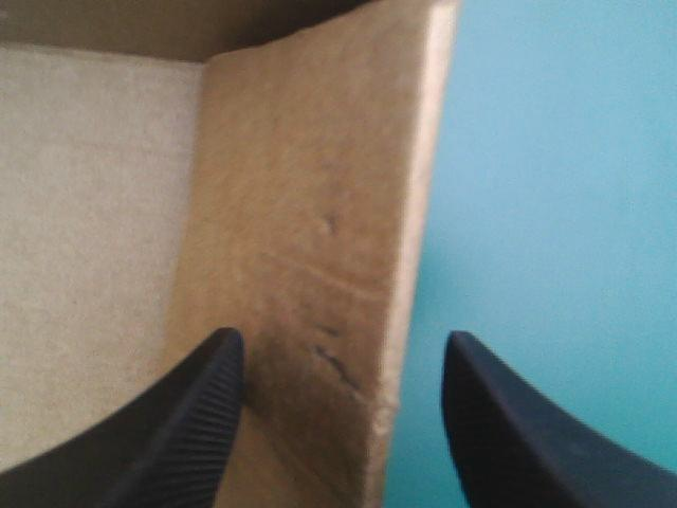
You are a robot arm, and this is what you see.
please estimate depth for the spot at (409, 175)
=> approx. 8.5 cm
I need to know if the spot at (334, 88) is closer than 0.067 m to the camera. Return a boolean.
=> false
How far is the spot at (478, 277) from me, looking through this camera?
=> approx. 20.3 cm
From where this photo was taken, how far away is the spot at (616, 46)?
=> approx. 19.6 cm
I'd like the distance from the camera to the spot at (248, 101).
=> approx. 13.8 cm
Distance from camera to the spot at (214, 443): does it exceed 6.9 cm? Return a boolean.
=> true
